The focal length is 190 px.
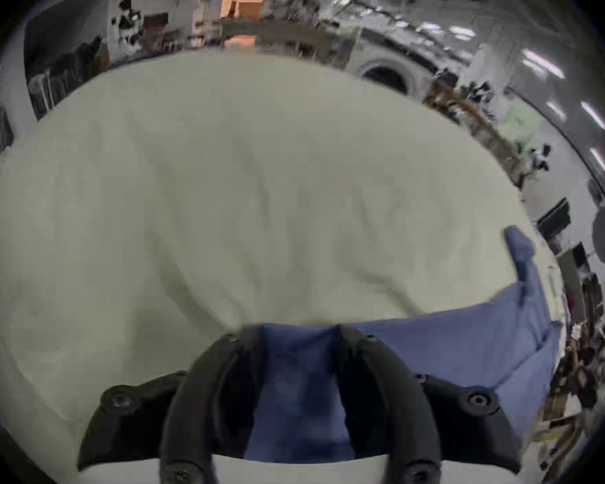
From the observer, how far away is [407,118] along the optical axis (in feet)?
1.250

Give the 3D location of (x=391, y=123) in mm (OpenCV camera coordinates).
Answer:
(178, -235, 315)

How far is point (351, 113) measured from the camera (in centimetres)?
27.7

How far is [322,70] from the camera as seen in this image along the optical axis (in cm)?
44.4

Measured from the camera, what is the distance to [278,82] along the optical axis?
0.937 feet

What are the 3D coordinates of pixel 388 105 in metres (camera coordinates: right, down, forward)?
(0.227, -0.356, 0.397)

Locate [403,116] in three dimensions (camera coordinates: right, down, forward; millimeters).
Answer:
(253, -313, 380)

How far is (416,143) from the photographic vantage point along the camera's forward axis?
0.990 ft

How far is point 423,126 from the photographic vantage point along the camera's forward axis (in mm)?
398

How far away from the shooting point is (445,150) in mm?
354

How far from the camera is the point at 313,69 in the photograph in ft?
1.397

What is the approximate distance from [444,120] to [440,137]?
0.470 meters

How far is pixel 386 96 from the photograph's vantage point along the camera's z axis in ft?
1.504
